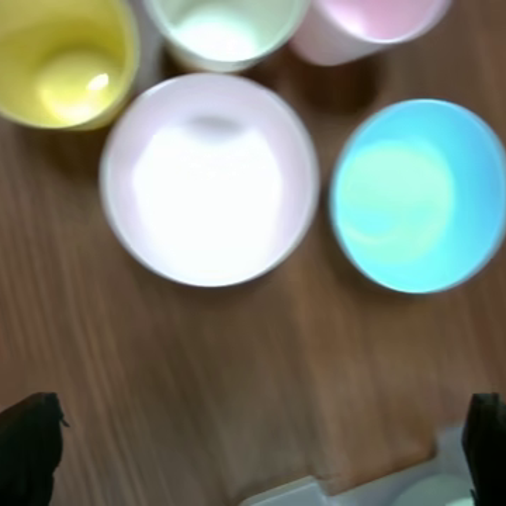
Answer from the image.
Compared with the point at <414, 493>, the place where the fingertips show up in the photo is higher.
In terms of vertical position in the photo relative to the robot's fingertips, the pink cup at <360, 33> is further up.
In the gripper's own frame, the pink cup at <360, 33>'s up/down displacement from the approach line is 0.07 m up.
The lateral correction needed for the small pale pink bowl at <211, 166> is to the left.
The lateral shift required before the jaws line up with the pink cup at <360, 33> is 0.05 m right.
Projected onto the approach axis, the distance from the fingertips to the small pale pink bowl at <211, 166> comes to 0.23 m.
